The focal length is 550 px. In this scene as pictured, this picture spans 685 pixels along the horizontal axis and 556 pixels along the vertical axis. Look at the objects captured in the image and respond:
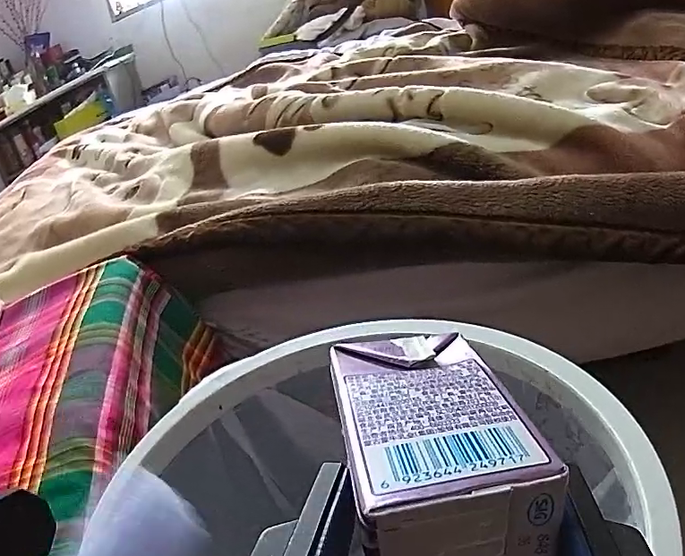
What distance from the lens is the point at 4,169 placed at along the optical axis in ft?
7.367

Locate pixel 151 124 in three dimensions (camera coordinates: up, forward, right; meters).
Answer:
(0.391, 1.311, -0.491)

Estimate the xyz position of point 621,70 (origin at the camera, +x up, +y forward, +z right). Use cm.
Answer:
(35.0, 76.5, 43.0)

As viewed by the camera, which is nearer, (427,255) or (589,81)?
(427,255)

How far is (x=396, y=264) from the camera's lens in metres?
0.520

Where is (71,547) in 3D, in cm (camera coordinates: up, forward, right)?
(-12.0, 21.8, -13.5)

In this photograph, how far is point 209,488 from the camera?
26.3 cm

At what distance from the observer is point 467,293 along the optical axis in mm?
526

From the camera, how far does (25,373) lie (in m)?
0.368

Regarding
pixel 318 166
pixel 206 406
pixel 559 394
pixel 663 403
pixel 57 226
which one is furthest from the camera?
pixel 57 226

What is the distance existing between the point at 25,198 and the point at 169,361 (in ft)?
3.159

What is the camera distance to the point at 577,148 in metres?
0.577

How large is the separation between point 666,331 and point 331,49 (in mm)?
1396

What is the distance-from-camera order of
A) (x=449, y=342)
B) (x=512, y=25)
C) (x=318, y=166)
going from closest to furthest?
(x=449, y=342) → (x=318, y=166) → (x=512, y=25)

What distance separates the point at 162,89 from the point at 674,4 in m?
2.323

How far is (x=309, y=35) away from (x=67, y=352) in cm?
214.4

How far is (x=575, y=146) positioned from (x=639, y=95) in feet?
0.584

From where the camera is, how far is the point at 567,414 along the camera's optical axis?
0.213 m

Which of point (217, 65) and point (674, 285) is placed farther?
point (217, 65)

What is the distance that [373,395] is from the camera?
0.116 meters

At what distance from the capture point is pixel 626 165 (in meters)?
0.542

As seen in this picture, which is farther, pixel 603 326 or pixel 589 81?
pixel 589 81

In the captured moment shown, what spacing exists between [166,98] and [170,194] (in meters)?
1.962
